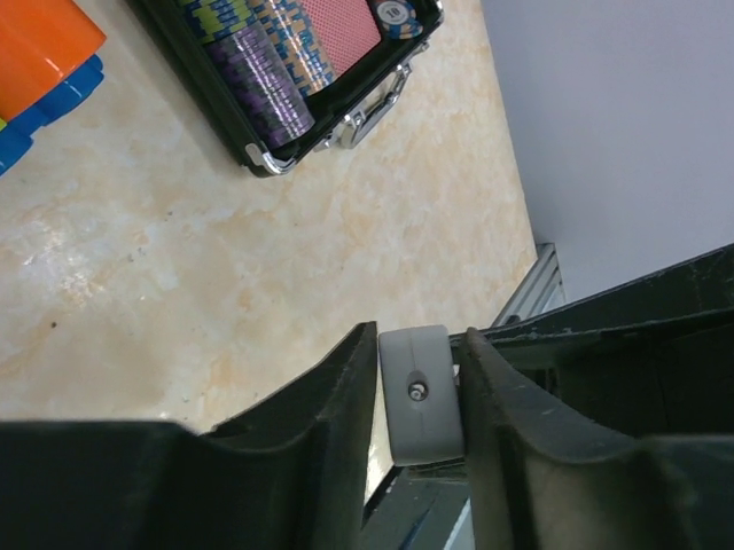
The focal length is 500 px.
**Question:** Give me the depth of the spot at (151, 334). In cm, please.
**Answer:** 28.5

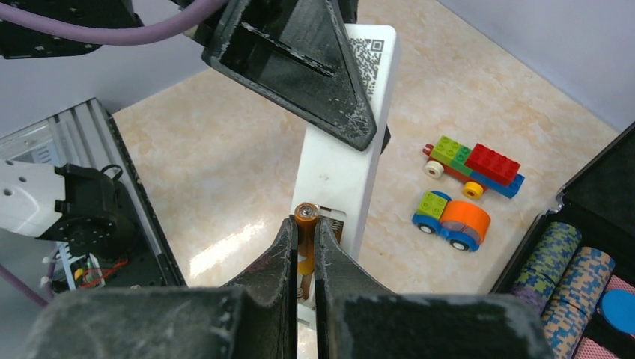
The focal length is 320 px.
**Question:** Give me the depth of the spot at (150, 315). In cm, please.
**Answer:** 3.3

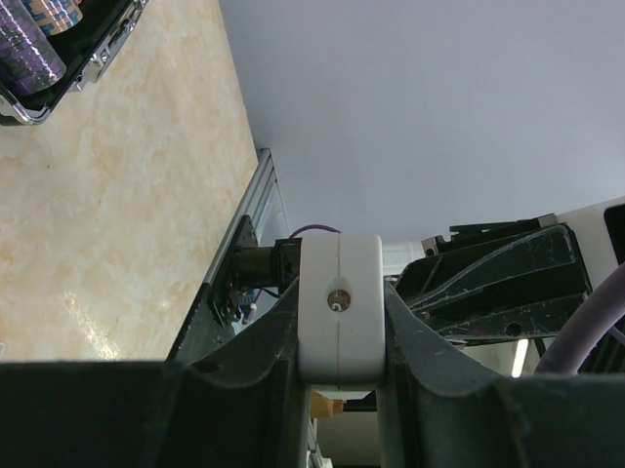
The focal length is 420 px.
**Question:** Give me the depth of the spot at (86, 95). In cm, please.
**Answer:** 36.1

